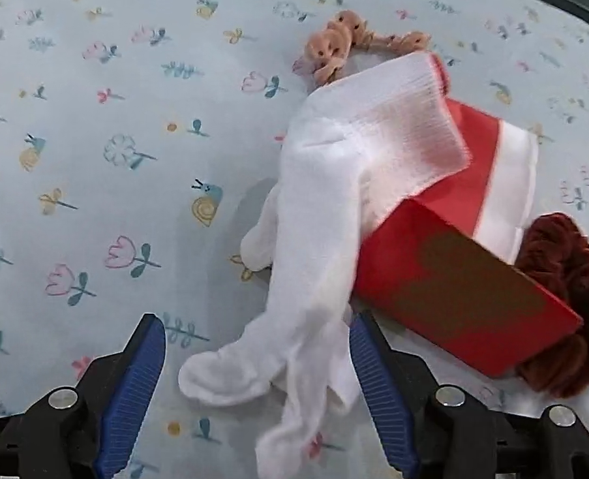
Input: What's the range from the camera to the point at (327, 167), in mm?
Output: Depth: 128 millimetres.
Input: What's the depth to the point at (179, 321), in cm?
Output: The camera is 16 centimetres from the point at (179, 321).
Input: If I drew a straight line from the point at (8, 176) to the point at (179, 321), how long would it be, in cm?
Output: 12 centimetres
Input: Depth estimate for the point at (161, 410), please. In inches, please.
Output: The depth is 6 inches.
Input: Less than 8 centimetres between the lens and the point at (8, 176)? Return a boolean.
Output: False
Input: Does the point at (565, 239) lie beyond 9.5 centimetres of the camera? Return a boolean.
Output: True
